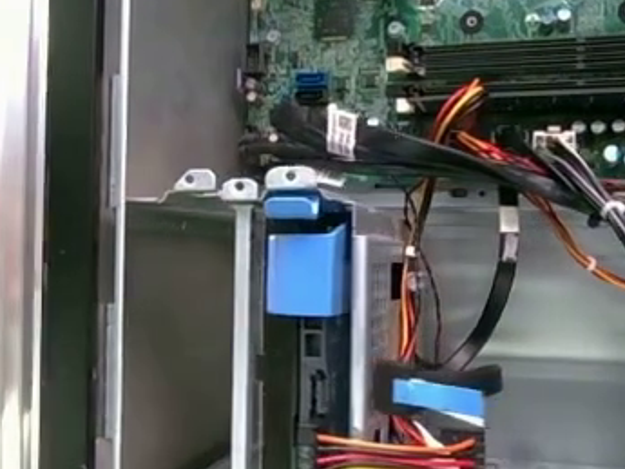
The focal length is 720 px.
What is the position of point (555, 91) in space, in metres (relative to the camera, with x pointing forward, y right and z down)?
(0.317, 0.108, -0.064)

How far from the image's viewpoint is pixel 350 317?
24.2cm

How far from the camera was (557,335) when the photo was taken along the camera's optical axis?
355 millimetres

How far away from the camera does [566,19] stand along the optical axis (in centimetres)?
33.6

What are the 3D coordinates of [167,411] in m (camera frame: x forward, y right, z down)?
(0.308, -0.062, 0.076)

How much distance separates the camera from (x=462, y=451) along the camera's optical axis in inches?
9.23

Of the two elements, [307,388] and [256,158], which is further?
[256,158]

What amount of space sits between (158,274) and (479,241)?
0.163 meters

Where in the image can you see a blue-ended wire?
(437, 393)

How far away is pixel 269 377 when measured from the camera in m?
0.238

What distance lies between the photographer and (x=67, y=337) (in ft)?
0.779

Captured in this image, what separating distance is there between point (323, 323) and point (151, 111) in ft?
0.408

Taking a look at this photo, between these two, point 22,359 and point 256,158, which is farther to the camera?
point 22,359

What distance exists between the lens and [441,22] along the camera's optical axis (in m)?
0.363

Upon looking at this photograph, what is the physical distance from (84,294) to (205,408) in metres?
0.130

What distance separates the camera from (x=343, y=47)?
37.7 centimetres

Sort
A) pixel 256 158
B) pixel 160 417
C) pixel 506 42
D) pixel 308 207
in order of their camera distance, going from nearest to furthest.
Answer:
pixel 308 207 < pixel 160 417 < pixel 506 42 < pixel 256 158

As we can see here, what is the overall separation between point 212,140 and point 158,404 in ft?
0.426
